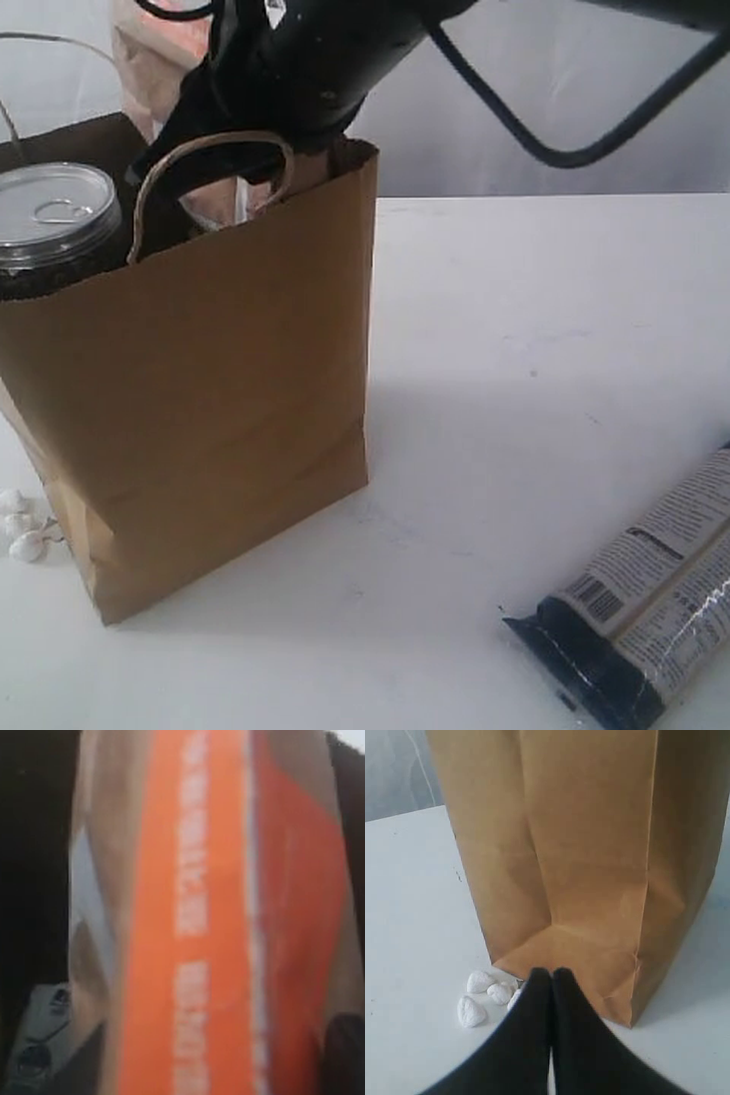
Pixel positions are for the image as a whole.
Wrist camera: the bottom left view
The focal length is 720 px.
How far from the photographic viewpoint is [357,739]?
21.62 inches

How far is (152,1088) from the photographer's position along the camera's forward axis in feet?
0.266

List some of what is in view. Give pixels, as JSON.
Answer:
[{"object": "brown orange-labelled pouch", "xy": [207, 923]}]

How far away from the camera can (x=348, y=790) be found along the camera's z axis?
17.9 cm

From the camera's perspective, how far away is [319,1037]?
0.101 m

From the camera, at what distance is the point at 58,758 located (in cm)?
21.3
